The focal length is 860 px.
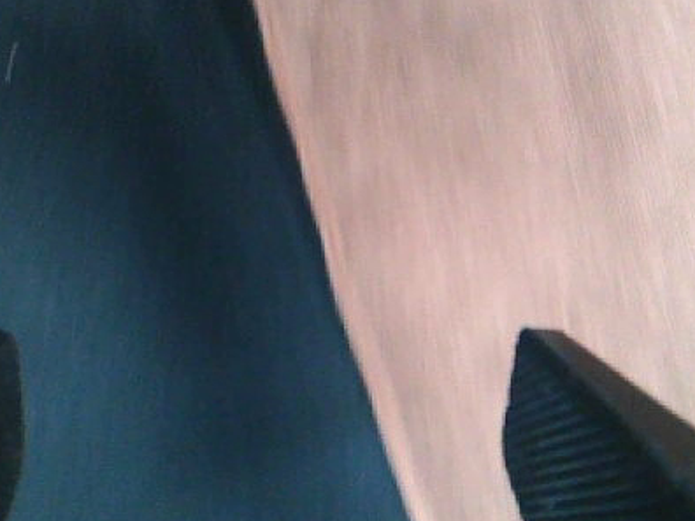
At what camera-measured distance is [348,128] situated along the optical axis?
0.636 feet

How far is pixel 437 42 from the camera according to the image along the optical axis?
0.627 feet

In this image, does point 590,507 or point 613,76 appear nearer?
point 590,507

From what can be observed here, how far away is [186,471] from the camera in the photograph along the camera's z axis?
219 millimetres

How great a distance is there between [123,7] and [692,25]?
0.13m

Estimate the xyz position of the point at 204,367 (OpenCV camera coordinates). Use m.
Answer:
(-0.034, 0.026, 0.209)

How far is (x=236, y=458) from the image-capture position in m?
0.22

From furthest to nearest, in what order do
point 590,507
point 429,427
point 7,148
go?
1. point 429,427
2. point 7,148
3. point 590,507

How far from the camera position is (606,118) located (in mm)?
205

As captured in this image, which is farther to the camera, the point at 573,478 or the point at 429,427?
the point at 429,427

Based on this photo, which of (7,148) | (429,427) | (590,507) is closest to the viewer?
(590,507)

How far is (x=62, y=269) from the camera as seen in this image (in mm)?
193

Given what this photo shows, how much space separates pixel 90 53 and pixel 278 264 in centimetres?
6.4

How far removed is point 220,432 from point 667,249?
117 millimetres

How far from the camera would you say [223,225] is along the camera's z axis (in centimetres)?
19.7

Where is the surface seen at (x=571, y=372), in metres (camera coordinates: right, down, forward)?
(0.026, 0.013, 0.108)

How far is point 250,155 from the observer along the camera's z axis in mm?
192

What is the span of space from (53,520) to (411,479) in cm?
9.0

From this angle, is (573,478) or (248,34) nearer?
(573,478)

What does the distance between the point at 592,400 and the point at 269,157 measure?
0.355 ft

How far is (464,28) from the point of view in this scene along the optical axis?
0.19 m

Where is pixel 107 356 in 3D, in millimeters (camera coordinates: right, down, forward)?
(-56, 23, 203)

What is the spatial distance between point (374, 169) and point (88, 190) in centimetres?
6.5
